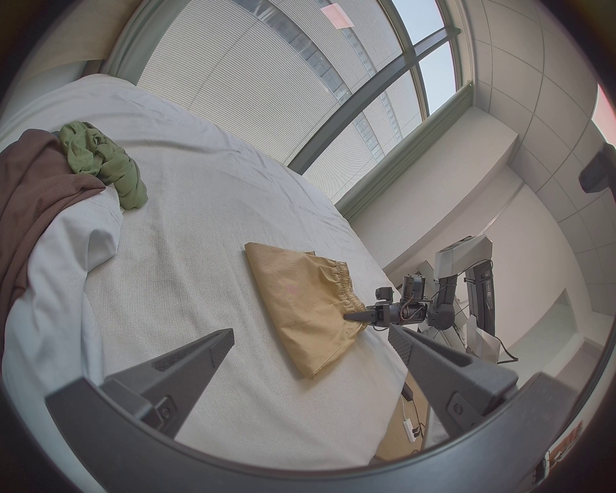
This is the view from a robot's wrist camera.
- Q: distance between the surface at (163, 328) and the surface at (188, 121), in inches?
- 32.7 in
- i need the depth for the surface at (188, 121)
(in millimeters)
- 522 mm
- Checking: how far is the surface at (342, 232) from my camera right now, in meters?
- 1.000 m
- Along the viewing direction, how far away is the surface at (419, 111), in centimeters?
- 141.2 cm
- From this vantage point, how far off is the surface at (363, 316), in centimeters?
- 34.8 cm
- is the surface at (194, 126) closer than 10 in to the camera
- No
